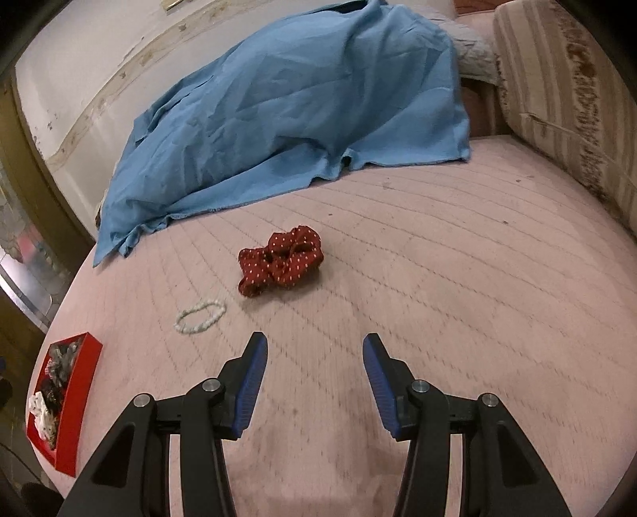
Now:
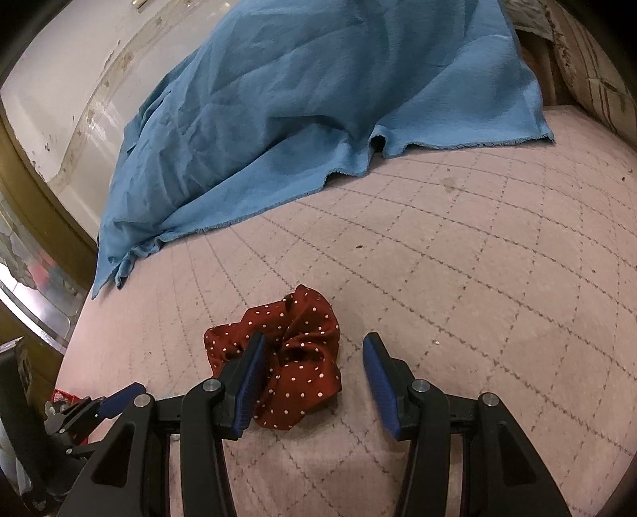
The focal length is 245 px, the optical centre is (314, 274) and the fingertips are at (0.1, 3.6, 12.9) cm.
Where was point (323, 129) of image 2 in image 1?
[311, 148]
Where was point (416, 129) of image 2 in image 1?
[374, 152]
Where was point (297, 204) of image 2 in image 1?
[290, 194]
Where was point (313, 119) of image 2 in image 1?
[305, 140]
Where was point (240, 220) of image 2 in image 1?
[247, 204]
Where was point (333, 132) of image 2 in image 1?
[317, 151]
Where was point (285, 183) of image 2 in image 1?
[281, 181]
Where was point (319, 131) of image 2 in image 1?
[308, 148]
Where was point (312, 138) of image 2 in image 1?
[303, 152]
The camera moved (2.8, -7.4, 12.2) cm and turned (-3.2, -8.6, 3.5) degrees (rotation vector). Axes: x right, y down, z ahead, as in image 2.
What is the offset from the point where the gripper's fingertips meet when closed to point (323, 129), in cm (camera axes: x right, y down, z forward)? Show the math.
Match in image 1: (311, 148)
Lens distortion: too large to triangulate
Estimated depth ≈ 27.0 cm
Right of the camera ≈ 1.2 cm
Down from the camera ≈ -18.3 cm
Offset = (right, down, depth) - fingertips = (1.2, -18.3, 27.0) - (0.1, 3.6, 12.9) = (1.1, -21.9, 14.1) cm
If I closed now, would that point be between the fingertips? no
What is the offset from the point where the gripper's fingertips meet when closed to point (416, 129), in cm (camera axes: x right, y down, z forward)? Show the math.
Match in image 1: (374, 152)
Lens distortion: too large to triangulate
Estimated depth ≈ 22.7 cm
Right of the camera ≈ 11.8 cm
Down from the camera ≈ -16.8 cm
Offset = (right, down, depth) - fingertips = (11.8, -16.8, 22.7) - (0.1, 3.6, 12.9) = (11.7, -20.4, 9.8) cm
If I closed now, would that point be between the fingertips? no
